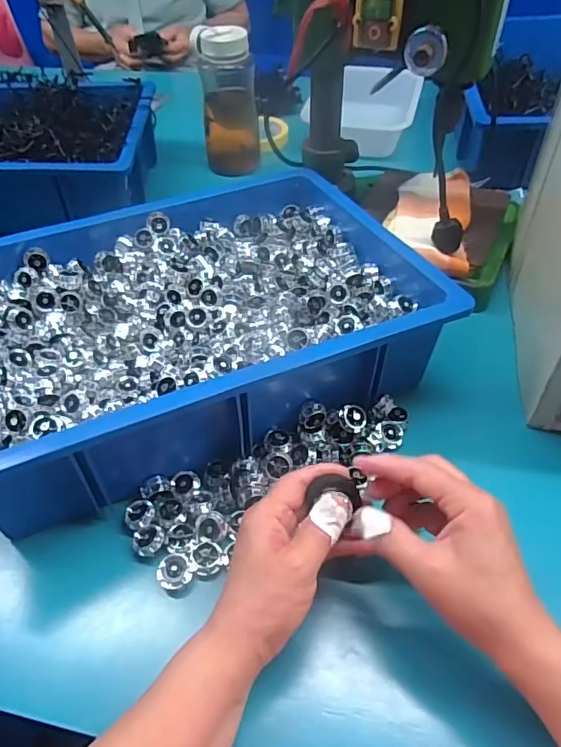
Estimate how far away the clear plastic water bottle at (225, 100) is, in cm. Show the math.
Edges: (218, 25), (238, 176)
Physical size ~ 23.6 cm
Apparent size = sqrt((238 - 218)**2 + (176 - 25)**2) = 152 px
Focal length ~ 510 px
Depth = focal length * physical size / apparent size = 510 * 23.6 / 152 = 79.2 cm
